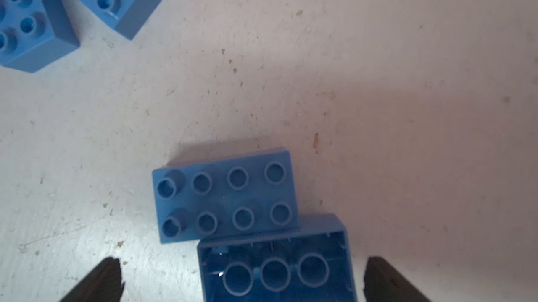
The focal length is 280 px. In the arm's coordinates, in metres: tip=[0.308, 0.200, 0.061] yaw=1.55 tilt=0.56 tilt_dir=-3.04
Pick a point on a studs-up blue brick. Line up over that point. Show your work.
Studs-up blue brick: pixel (224, 195)
Going straight down, the gripper lands at: (249, 243)
Offset right in the image ≈ -0.011 m
Offset up in the image ≈ 0.019 m
Image right, in the arm's axes = (cos(yaw), sin(yaw)) = (cos(1.55), sin(1.55)) = (0.021, 1.000)
Image up, in the arm's axes = (-sin(yaw), cos(yaw)) = (-1.000, 0.021)
Move = offset right × image right + offset up × image up = -0.011 × (0.021, 1.000) + 0.019 × (-1.000, 0.021) = (-0.019, -0.011) m
Target = tip + move = (0.308, 0.200) + (-0.019, -0.011) = (0.289, 0.189) m
Distance to move = √((-0.019)² + (-0.011)²) = 0.022 m
Lined up to begin with (within 0.02 m)? 0.022 ≥ 0.02, so no
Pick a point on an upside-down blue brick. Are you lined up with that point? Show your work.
Upside-down blue brick: pixel (277, 276)
Going straight down, the gripper lands at: (249, 243)
Offset right in the image ≈ 0.011 m
Offset up in the image ≈ -0.013 m
Image right, in the arm's axes = (cos(yaw), sin(yaw)) = (cos(1.55), sin(1.55)) = (0.021, 1.000)
Image up, in the arm's axes = (-sin(yaw), cos(yaw)) = (-1.000, 0.021)
Move = offset right × image right + offset up × image up = 0.011 × (0.021, 1.000) + (-0.013) × (-1.000, 0.021) = (0.013, 0.011) m
Target = tip + move = (0.308, 0.200) + (0.013, 0.011) = (0.321, 0.211) m
Distance to move = √(0.013² + 0.011²) = 0.017 m
Lined up (within 0.02 m)? 0.017 < 0.02, so yes
